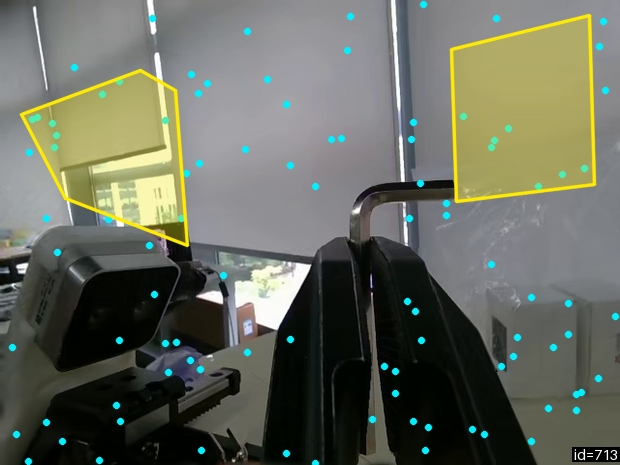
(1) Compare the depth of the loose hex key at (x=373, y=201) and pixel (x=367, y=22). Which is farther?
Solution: pixel (x=367, y=22)
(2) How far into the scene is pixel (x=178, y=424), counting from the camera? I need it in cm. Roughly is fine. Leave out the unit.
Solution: 15
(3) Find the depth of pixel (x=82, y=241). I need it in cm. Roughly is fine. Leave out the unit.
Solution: 13
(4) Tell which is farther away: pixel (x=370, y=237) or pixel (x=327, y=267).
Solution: pixel (x=370, y=237)
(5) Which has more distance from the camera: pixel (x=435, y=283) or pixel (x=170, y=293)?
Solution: pixel (x=170, y=293)
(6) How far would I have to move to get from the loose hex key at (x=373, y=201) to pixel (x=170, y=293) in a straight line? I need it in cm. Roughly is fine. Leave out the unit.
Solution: 10
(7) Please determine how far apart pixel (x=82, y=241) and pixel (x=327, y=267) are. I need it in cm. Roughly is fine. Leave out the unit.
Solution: 10
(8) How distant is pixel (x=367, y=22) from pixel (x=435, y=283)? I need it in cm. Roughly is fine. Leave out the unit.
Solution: 91
